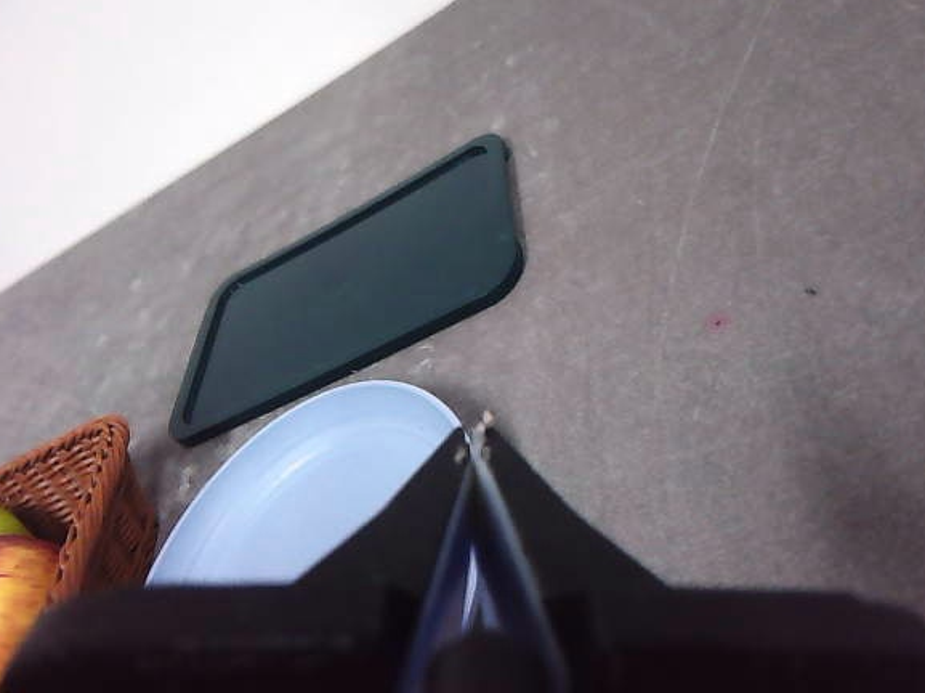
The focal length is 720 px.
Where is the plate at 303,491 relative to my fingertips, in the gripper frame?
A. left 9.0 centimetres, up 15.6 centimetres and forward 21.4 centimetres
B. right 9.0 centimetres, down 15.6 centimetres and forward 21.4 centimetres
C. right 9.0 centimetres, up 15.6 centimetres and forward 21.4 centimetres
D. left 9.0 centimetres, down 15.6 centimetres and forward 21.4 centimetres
D

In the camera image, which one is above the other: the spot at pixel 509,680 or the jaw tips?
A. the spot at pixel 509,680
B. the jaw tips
B

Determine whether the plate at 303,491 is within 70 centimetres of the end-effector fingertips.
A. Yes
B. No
A

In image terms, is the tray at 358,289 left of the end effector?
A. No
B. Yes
B

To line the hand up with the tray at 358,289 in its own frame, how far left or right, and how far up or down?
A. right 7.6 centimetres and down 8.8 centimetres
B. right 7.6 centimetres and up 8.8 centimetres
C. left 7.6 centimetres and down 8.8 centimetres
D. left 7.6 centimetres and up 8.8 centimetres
C

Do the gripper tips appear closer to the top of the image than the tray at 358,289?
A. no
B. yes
A

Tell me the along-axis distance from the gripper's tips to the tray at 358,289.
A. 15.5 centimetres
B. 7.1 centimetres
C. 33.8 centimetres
C

